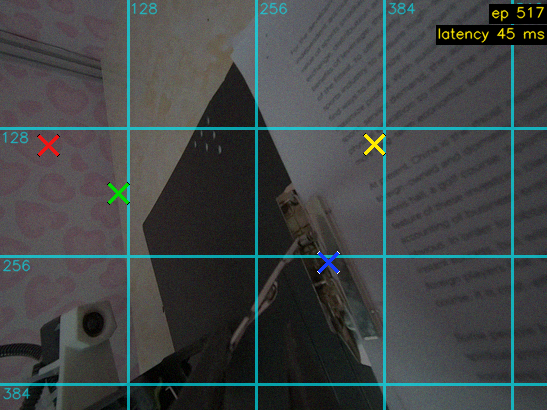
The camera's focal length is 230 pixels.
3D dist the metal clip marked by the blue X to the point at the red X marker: 60 cm
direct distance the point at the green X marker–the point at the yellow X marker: 47 cm
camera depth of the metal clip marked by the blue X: 13 cm
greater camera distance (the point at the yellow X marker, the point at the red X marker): the point at the red X marker
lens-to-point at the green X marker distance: 42 cm
